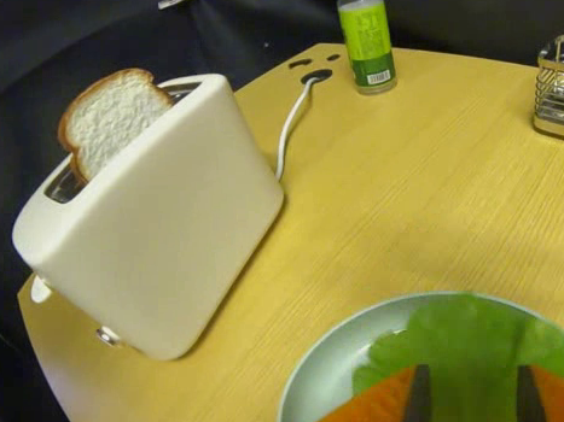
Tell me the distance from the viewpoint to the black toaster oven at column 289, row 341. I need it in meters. I can't answer that: there isn't a black toaster oven in the photo.
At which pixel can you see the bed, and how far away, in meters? I don't see the bed anywhere in the frame.
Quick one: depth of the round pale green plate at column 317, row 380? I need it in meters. 0.230 m
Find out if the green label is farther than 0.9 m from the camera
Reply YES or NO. NO
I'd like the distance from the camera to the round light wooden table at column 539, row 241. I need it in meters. 0.260 m
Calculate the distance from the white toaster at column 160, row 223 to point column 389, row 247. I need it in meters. 0.187 m
